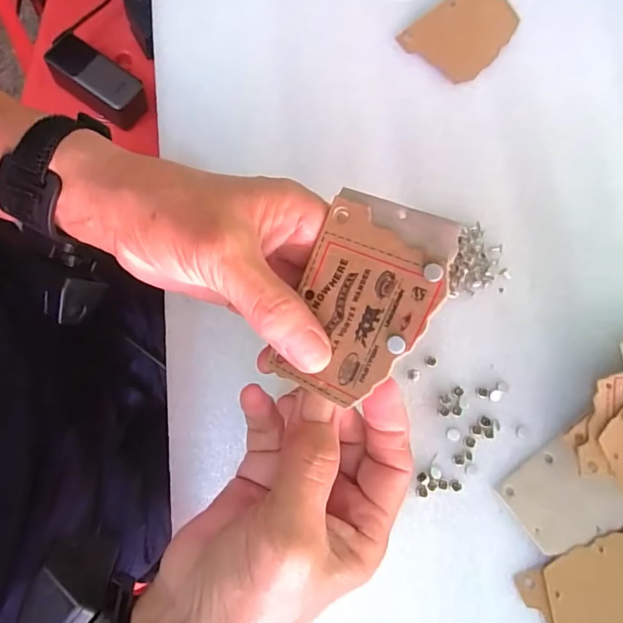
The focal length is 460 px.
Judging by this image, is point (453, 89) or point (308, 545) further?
point (453, 89)

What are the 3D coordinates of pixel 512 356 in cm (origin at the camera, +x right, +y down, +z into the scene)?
(11.6, 2.7, 29.6)

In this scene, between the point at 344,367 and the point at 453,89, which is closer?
the point at 344,367

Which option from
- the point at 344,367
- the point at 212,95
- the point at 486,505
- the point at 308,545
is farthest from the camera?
the point at 212,95

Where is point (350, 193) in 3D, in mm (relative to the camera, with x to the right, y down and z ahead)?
(14, -49, 197)

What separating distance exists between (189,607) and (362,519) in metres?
0.08

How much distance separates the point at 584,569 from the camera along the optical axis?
10.67 inches

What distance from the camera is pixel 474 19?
0.33m

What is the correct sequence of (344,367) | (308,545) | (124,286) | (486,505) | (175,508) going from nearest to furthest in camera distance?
(308,545) < (344,367) < (175,508) < (486,505) < (124,286)

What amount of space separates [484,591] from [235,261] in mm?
229

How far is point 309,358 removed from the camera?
188 mm

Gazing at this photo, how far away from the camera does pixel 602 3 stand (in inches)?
14.26

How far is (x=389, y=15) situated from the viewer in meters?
0.33

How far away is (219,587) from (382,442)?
9.1cm

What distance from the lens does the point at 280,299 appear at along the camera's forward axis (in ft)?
0.59

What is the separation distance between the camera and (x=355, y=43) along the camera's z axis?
1.067ft

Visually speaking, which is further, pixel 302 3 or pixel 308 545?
pixel 302 3

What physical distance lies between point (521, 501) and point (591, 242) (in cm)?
17.1

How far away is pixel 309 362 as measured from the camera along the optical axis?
188 mm

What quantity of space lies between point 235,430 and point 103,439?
5.89 inches

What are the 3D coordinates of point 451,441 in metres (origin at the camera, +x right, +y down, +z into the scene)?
(0.077, 0.075, 0.277)

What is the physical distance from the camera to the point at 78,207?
0.20 metres

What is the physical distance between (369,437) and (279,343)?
0.07 m
